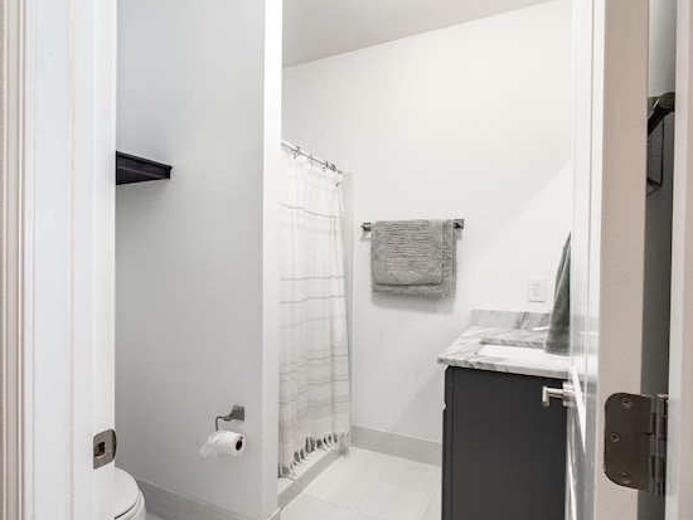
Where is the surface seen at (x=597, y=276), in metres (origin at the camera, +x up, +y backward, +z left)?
(-0.02, -0.44, -0.27)

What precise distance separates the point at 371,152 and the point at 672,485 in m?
2.30

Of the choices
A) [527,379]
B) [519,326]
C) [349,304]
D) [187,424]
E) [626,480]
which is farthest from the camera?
[349,304]

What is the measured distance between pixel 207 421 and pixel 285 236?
0.89 m

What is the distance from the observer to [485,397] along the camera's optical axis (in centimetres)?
135

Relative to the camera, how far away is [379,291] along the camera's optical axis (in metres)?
2.41

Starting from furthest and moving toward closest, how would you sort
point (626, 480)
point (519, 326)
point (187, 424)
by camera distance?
1. point (519, 326)
2. point (187, 424)
3. point (626, 480)

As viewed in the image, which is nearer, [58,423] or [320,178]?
[58,423]

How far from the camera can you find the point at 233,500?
5.31ft

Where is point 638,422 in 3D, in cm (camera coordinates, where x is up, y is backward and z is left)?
(-16, -40, -28)

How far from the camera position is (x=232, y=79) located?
163cm

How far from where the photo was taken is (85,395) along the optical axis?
23.4 inches

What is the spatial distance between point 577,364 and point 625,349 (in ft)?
1.27

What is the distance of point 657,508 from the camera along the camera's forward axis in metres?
0.47

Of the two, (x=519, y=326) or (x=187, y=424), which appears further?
(x=519, y=326)

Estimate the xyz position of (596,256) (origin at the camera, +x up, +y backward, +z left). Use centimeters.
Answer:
(0, -47, -28)

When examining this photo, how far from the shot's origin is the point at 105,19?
2.09 feet

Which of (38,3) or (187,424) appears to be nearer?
(38,3)

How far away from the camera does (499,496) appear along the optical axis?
1.32 m

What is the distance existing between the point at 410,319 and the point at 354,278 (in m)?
0.42

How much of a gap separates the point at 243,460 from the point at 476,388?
95cm

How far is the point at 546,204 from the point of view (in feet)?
6.93

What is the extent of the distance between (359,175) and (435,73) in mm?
702
